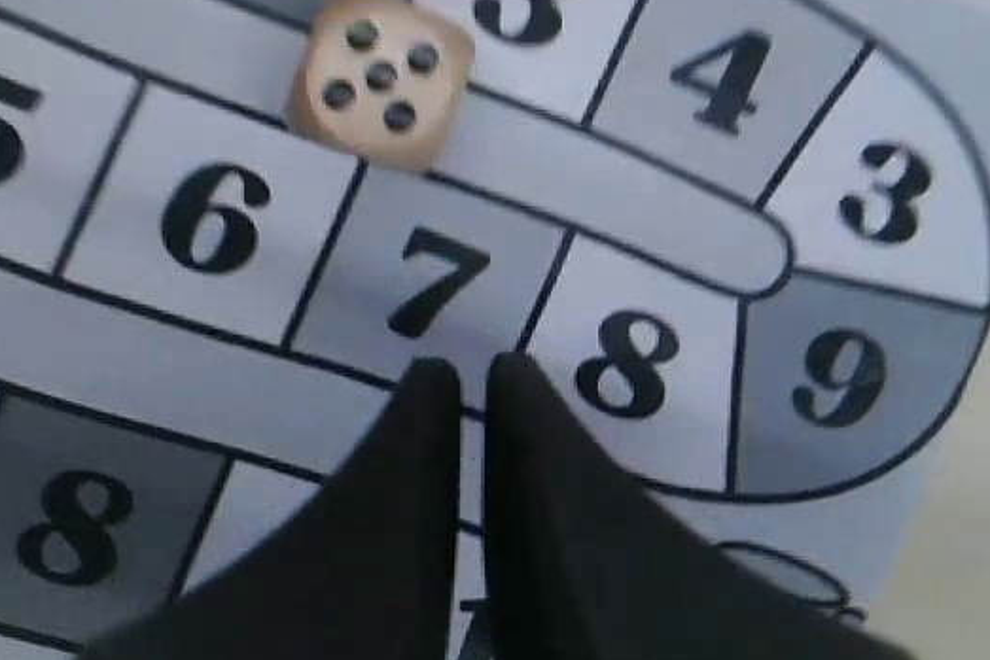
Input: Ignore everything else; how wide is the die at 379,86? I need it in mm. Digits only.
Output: 28
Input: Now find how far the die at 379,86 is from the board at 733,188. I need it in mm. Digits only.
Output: 83
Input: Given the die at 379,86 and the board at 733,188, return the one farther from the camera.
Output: board
